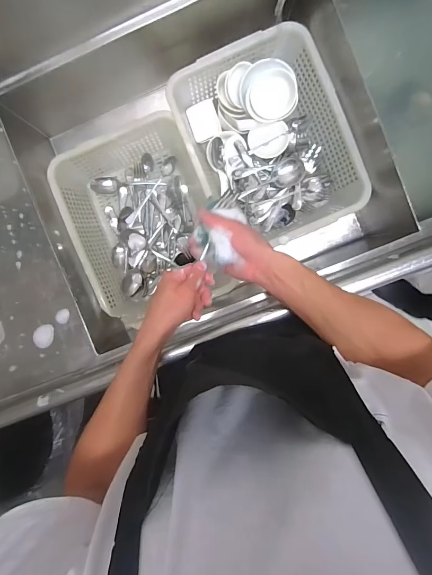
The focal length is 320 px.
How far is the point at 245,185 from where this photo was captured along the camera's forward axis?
72.5 centimetres

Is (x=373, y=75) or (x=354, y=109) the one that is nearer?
(x=354, y=109)

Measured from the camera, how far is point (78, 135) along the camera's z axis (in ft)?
2.512

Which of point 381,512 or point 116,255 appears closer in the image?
point 381,512

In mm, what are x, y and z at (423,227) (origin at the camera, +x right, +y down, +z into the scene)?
(347, -104, 572)

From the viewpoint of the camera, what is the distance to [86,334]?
22.75 inches

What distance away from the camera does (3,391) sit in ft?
1.961

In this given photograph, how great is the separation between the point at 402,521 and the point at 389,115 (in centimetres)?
85.7

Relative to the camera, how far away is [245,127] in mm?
683

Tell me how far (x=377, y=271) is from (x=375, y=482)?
0.383 metres

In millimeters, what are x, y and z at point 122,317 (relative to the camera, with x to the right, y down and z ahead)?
(-211, 65, 706)

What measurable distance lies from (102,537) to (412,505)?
0.651 feet

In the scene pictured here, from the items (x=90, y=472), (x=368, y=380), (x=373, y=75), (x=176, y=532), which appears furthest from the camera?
(x=373, y=75)

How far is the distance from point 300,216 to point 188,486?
24.95 inches

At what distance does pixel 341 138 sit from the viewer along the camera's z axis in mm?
655

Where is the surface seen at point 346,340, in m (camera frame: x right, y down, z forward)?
(0.160, 0.063, 0.420)

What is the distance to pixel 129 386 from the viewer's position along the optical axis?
41.7 cm

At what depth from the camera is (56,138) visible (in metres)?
0.752

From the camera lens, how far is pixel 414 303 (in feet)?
4.329

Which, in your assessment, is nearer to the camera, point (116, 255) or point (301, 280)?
point (301, 280)

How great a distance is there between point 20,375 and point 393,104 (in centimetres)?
99.7

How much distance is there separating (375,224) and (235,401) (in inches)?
21.49

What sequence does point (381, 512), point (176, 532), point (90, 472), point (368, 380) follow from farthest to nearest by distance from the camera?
point (90, 472), point (368, 380), point (176, 532), point (381, 512)
